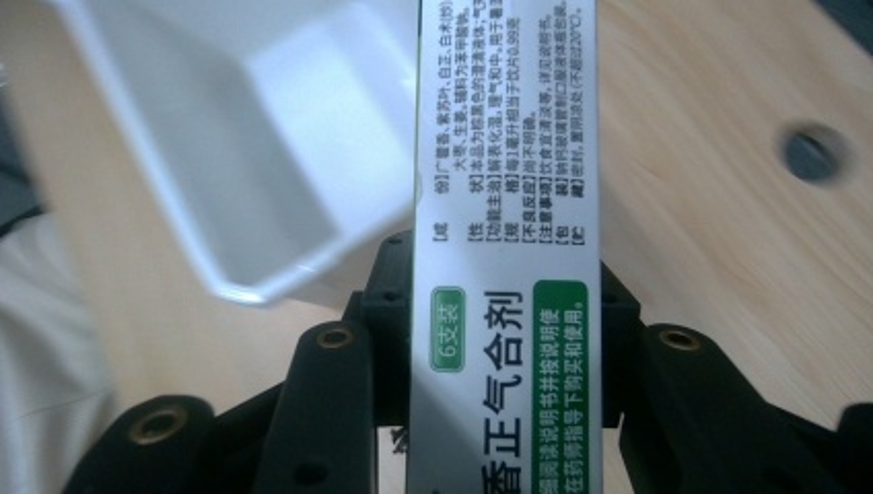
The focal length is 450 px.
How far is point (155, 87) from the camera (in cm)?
25.7
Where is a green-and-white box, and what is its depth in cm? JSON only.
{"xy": [505, 408], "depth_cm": 6.9}
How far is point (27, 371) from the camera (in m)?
0.35
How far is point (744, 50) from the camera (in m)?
0.34
